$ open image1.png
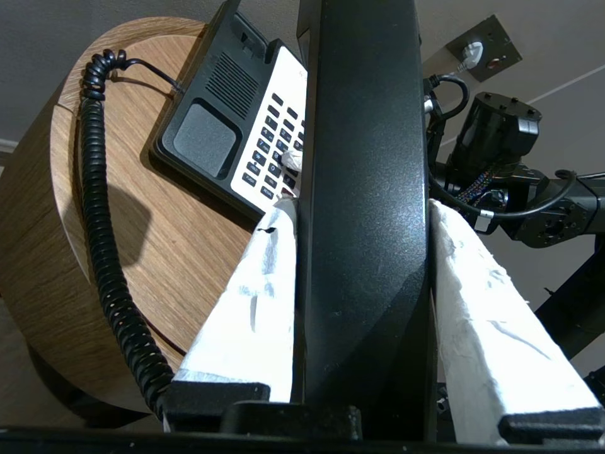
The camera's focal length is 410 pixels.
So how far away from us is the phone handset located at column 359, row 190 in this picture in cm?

10.0 centimetres

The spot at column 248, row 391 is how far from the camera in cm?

6.3 centimetres

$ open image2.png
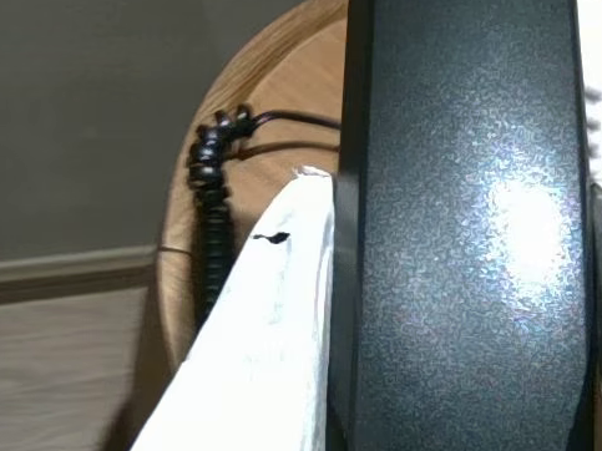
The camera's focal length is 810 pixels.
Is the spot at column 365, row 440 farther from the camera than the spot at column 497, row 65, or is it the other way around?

the spot at column 497, row 65

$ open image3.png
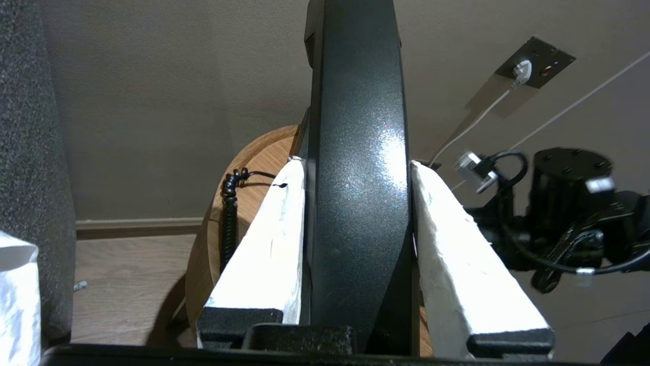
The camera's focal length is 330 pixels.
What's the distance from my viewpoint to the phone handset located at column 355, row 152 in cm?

9.9 centimetres

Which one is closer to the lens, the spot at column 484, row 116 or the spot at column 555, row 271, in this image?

the spot at column 555, row 271

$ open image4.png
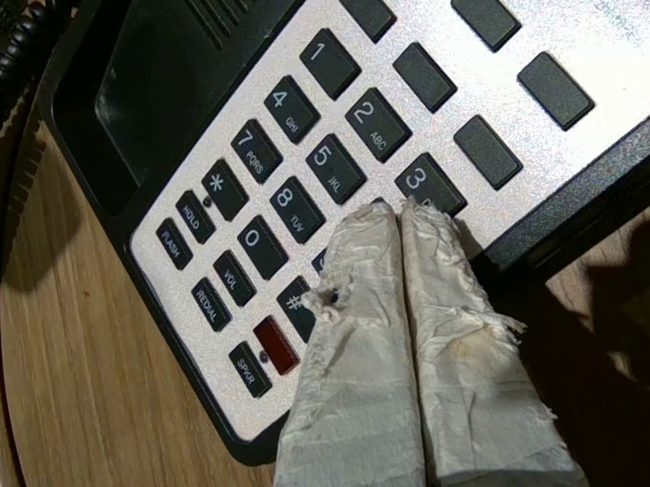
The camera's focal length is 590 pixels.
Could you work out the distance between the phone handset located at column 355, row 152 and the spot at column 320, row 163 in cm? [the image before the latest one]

1.1 centimetres

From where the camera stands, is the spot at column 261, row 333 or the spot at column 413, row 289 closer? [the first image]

the spot at column 261, row 333

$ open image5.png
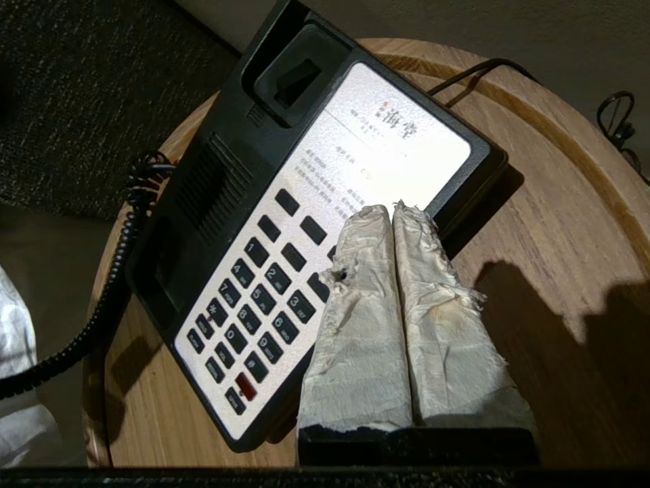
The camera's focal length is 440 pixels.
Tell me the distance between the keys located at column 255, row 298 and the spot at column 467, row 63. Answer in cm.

16.7 centimetres

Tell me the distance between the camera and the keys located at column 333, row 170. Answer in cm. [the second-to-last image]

14.0 centimetres

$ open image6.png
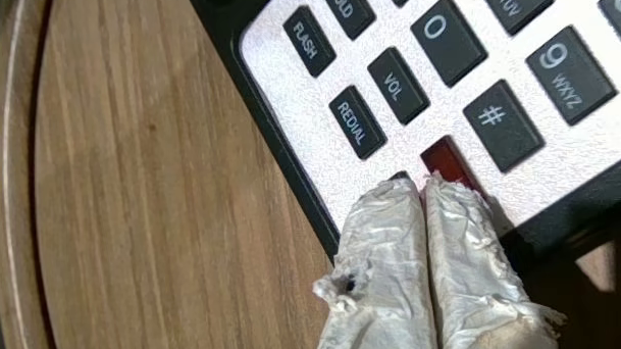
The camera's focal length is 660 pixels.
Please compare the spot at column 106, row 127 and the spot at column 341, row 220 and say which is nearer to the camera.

the spot at column 341, row 220

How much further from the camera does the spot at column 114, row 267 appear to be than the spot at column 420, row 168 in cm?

9.5 centimetres

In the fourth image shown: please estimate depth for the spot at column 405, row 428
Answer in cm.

7.2 centimetres

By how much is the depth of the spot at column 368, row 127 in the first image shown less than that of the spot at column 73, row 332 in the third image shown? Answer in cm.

60.6 centimetres

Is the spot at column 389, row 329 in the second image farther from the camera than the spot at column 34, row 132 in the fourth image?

no

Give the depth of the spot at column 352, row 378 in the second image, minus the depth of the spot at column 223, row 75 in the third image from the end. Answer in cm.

-5.4 centimetres

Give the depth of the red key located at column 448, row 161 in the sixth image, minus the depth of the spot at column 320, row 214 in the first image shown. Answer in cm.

3.1 centimetres

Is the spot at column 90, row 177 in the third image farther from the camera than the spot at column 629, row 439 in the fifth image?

yes

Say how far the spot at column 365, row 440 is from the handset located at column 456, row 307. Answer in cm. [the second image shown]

2.1 centimetres

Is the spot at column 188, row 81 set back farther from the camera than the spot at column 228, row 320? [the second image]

yes

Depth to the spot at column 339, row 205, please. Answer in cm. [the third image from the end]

14.1 centimetres

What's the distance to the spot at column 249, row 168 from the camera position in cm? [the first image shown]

38.2 centimetres

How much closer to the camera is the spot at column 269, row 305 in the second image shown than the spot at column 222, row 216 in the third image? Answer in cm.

26.6 centimetres

